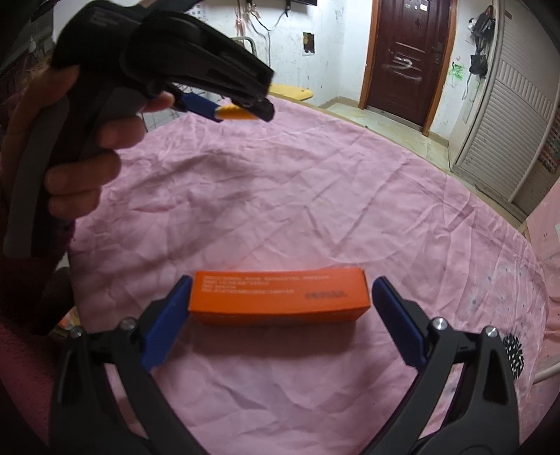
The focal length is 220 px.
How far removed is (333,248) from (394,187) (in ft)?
0.327

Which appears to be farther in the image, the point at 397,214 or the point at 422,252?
the point at 397,214

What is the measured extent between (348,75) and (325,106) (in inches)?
21.64

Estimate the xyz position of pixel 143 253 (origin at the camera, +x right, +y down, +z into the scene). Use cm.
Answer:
(-10.5, 2.4, 13.6)

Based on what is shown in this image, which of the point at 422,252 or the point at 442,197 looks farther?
the point at 442,197

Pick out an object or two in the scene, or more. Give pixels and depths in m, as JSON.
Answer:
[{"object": "orange box", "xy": [278, 296], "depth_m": 0.100}]

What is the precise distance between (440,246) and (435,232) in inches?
0.58

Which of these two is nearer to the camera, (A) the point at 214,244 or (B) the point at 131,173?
(A) the point at 214,244

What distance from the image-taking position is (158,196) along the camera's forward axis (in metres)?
0.173

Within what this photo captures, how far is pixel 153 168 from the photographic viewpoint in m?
0.201

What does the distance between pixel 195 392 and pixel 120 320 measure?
2.71 inches

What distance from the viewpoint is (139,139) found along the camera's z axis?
0.101m

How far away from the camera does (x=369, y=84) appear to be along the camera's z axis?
1987 millimetres

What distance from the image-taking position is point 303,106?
29.2cm

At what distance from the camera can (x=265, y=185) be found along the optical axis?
18.4cm

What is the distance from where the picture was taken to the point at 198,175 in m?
0.193

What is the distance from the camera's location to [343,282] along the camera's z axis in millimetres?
105

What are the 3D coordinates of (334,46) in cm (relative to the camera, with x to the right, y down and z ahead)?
(53.3, -183.1, 165.7)
